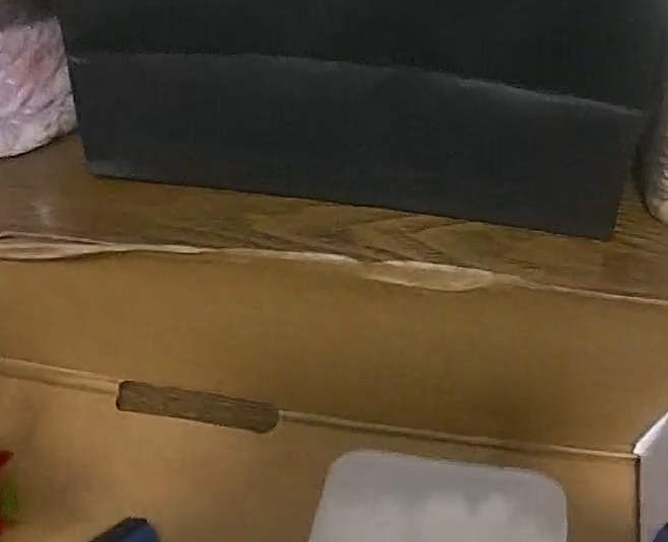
Figure out whether the spot at pixel x=239, y=409 or the spot at pixel x=650, y=479 is nearer the camera. Return JSON. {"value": "spot at pixel x=650, y=479"}
How much deeper does the spot at pixel x=88, y=120 sit in the image than the spot at pixel x=379, y=397 (inches)? Return JSON. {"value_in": 4.8}
Say whether the spot at pixel x=299, y=51 is located less than 30 inches from the camera that shot this. Return JSON. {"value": true}
